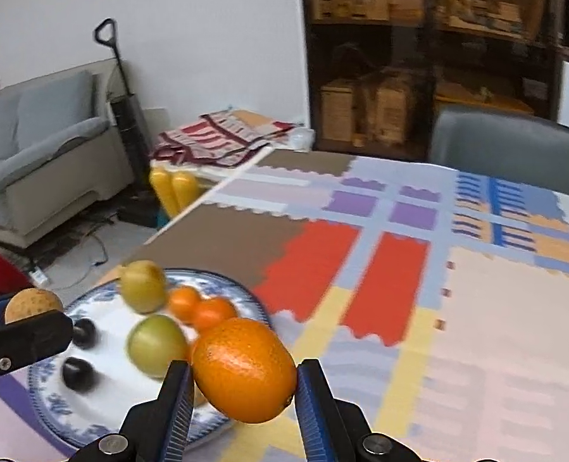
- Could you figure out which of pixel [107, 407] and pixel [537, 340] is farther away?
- Pixel [537, 340].
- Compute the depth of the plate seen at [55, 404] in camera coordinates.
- 24.2 cm.
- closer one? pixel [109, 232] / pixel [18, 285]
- Pixel [18, 285].
